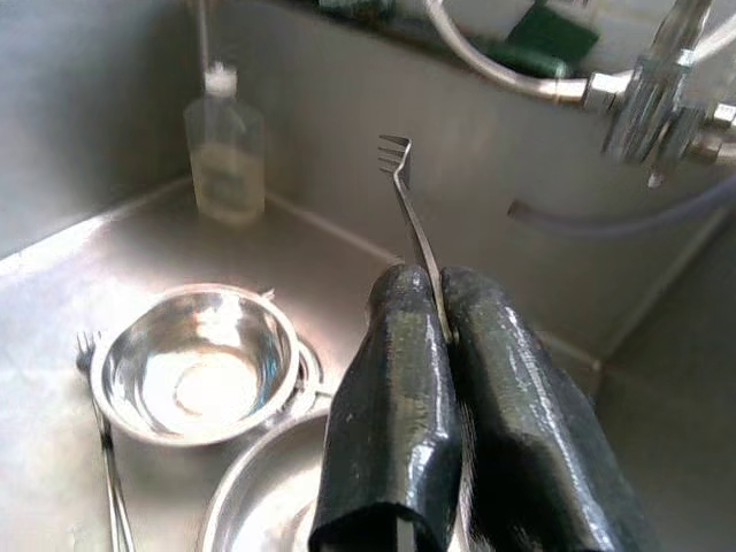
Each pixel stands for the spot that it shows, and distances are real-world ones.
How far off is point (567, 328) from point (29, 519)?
440mm

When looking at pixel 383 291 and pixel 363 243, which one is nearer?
pixel 383 291

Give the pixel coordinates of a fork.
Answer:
[405,207]

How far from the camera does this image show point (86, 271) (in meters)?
0.44

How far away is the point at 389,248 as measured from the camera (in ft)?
1.68

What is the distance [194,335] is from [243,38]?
1.001 ft

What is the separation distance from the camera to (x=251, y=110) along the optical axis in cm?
45.8

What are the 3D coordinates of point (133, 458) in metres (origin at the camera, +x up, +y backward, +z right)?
(-0.130, -0.322, -0.167)

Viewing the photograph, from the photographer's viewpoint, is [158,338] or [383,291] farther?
[158,338]

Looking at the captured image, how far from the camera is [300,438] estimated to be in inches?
12.70

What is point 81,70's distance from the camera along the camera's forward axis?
0.40 meters

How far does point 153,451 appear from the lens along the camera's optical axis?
12.93 inches

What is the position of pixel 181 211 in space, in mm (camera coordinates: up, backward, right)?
(71, -525, -218)

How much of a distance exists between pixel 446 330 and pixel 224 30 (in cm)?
50.3

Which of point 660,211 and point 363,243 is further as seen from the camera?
point 363,243

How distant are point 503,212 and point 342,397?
38.3 centimetres

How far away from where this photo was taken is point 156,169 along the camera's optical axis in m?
0.52

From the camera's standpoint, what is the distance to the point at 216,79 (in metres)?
0.42
